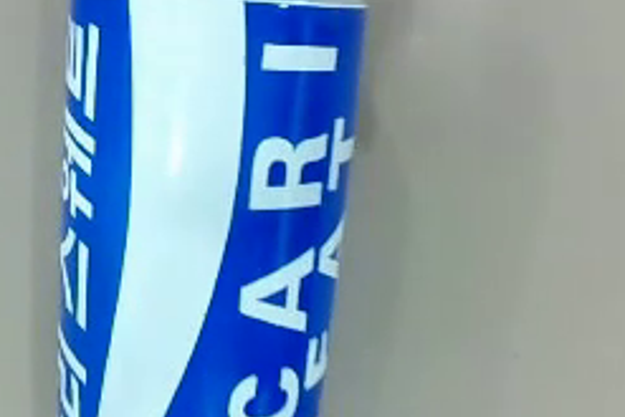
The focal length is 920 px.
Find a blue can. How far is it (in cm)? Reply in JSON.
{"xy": [206, 74], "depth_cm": 13.8}
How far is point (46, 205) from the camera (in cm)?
19.5
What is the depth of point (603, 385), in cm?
22.5
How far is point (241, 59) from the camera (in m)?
0.137
